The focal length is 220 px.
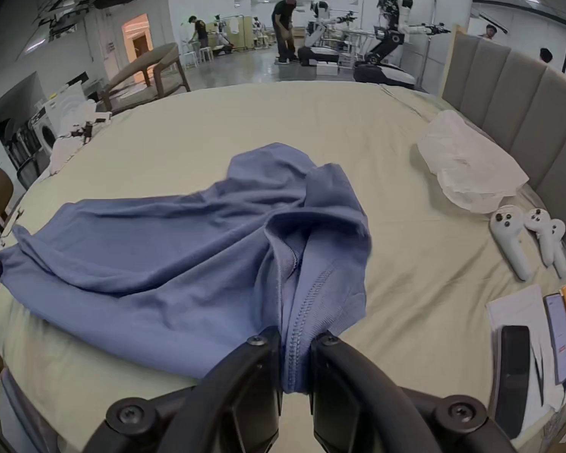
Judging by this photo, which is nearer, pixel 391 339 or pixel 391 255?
pixel 391 339

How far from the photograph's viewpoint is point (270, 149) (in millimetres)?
358

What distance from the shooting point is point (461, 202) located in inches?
10.82

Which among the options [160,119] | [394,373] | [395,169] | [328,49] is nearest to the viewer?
[394,373]

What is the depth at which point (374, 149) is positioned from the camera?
1.298ft

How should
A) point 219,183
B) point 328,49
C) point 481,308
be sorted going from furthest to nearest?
point 328,49 → point 219,183 → point 481,308

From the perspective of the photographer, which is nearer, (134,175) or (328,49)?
(134,175)

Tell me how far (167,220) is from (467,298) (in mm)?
433

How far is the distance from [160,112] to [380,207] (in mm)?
816

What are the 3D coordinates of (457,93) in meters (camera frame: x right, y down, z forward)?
(0.692, -0.558, 0.569)

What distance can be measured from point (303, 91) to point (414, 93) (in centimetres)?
49.4

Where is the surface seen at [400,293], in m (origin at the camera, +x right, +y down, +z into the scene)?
(0.133, 0.076, 0.214)

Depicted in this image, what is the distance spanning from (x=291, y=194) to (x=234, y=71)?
436.6 cm

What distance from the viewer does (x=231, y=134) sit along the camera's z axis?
461mm

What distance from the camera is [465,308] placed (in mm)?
188

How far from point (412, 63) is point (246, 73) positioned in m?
2.80

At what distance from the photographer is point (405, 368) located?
161mm

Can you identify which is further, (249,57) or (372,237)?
(249,57)

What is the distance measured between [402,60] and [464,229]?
13.841ft

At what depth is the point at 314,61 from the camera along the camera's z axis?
9.599ft

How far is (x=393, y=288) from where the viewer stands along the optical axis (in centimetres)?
21.9

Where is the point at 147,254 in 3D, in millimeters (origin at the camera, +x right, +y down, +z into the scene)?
(-188, 37, 262)

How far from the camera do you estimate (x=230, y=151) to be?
41.1 centimetres
